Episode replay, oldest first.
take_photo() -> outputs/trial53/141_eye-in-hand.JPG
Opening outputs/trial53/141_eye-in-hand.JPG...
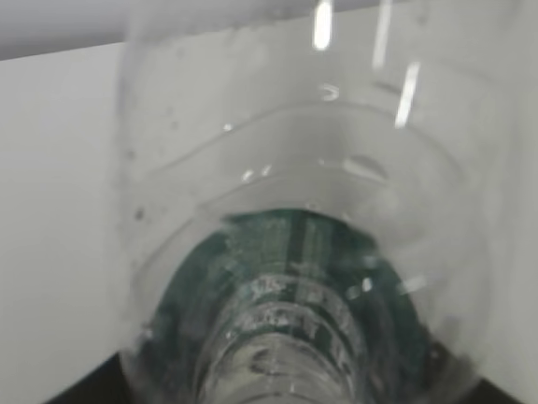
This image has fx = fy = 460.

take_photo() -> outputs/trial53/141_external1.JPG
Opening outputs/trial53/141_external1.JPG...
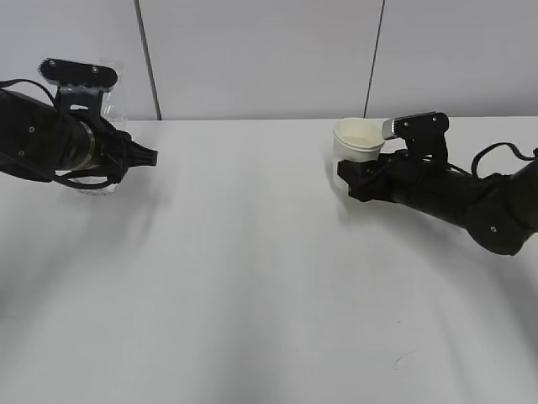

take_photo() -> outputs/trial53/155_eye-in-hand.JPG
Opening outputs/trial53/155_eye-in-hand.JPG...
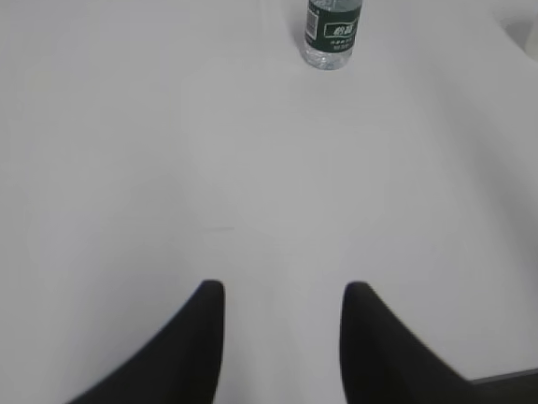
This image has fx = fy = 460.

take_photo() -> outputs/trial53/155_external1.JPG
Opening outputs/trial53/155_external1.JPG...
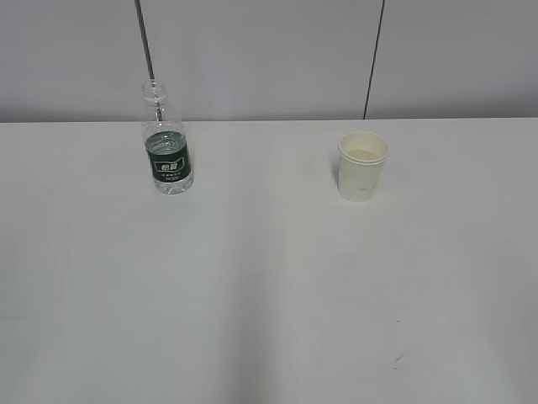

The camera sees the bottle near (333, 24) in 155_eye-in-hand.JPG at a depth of 502 mm.
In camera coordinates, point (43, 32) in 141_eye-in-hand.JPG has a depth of 338 mm.
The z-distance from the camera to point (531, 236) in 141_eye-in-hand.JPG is 216 mm.
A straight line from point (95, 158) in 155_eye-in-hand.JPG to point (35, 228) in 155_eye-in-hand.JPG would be 87 mm long.
